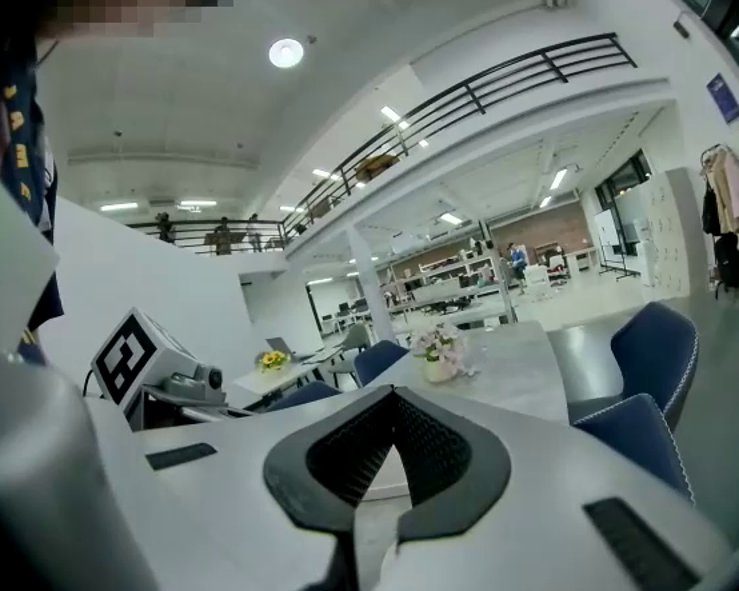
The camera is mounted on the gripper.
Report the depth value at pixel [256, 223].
It's 180.8 inches away.

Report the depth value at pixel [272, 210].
It's 222.7 inches away.

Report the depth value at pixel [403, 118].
It's 101.0 inches away.

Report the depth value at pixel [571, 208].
It's 146.6 inches away.

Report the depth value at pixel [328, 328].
It's 250.9 inches away.

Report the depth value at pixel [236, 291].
It's 108.6 inches away.

